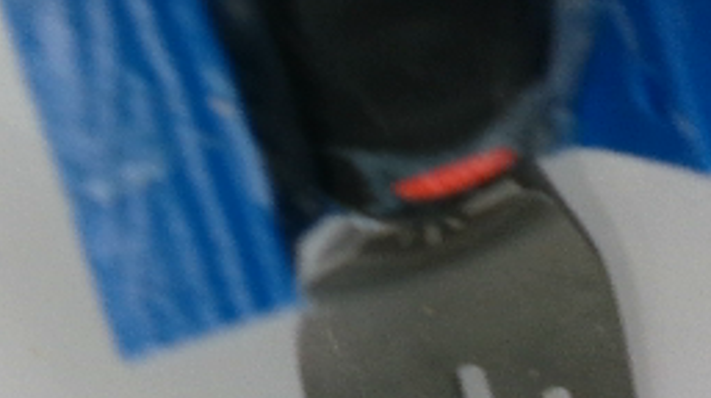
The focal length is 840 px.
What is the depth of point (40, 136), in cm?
9.7
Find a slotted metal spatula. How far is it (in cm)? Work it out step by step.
Pixel: (463, 324)
Edges: (316, 304), (615, 304)
Apparent span = 615 - 316 = 299 px
True span ≈ 3.9 cm
Distance from the camera = focal length × true span / apparent span = 840 × 3.9 / 299 = 11.0 cm
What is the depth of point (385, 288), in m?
0.11
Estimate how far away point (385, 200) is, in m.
0.07
